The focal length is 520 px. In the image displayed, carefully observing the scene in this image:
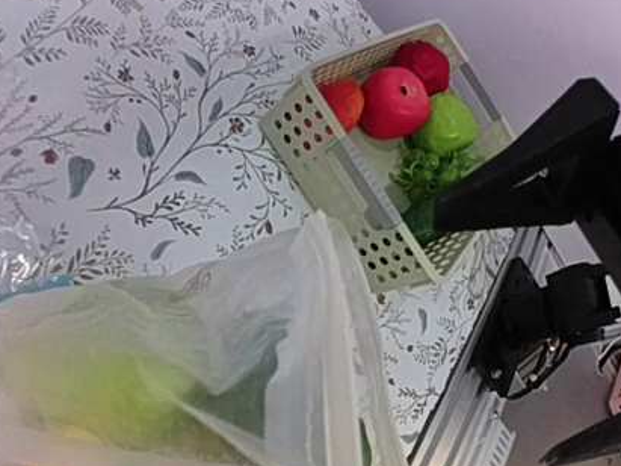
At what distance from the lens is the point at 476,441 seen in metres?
0.493

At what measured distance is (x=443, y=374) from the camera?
0.496 metres

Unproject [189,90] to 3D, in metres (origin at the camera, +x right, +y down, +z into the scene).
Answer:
(-0.103, -0.119, 0.416)

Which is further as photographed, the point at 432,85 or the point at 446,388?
the point at 432,85

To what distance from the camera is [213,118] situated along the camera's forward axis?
1.391 ft

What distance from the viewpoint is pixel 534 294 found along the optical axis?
556 millimetres

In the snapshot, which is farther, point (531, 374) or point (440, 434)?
point (531, 374)

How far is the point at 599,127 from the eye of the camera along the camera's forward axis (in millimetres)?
161

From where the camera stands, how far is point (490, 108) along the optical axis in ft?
1.928

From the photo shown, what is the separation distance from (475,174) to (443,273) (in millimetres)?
263

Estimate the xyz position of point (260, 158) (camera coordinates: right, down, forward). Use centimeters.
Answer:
(-4.4, -6.4, 44.2)

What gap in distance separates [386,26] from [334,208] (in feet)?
1.227

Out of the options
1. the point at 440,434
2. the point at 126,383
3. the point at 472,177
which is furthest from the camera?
the point at 440,434

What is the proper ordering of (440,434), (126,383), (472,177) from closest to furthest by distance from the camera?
1. (472,177)
2. (126,383)
3. (440,434)

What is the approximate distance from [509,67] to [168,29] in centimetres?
44.5

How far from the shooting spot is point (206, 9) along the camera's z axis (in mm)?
457

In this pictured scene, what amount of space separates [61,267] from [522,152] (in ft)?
0.918

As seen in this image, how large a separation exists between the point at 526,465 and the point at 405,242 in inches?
13.67

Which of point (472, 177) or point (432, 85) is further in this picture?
point (432, 85)

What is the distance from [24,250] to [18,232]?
12 mm

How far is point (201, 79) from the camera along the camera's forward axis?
1.408 ft

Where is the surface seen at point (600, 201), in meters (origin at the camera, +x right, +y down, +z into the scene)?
(0.119, -0.013, 0.189)

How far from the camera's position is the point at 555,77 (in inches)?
23.75
